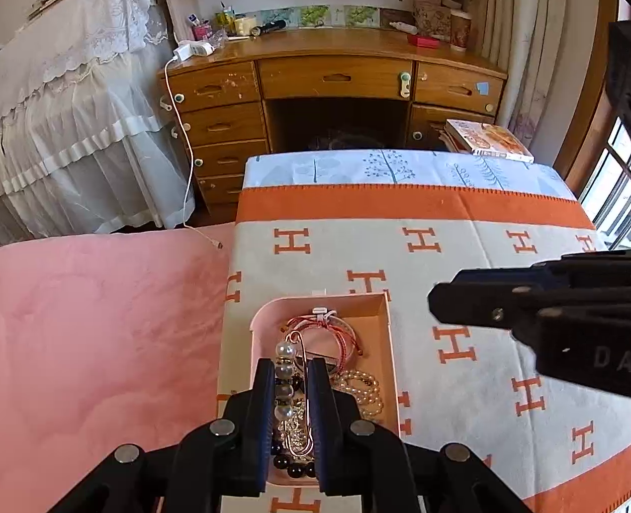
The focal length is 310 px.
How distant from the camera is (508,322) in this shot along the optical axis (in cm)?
9.7

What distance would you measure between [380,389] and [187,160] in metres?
1.179

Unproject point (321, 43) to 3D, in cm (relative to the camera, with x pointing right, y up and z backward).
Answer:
(3.9, 72.7, -86.9)

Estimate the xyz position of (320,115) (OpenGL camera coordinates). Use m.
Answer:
(0.030, 0.561, -1.142)

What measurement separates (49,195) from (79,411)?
1.167m

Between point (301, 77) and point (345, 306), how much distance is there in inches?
33.55

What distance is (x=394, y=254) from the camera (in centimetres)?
38.8

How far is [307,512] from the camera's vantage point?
21.1cm

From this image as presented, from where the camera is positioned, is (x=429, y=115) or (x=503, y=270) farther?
(x=429, y=115)

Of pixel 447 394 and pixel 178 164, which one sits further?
pixel 178 164

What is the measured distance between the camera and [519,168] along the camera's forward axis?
1.713ft

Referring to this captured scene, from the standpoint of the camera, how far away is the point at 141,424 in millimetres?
371

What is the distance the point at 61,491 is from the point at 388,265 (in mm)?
660

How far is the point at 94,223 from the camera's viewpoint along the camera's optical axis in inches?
46.30

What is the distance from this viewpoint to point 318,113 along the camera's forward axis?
113.4cm

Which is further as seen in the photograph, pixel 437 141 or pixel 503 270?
pixel 437 141

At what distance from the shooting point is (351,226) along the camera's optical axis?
41.9 centimetres
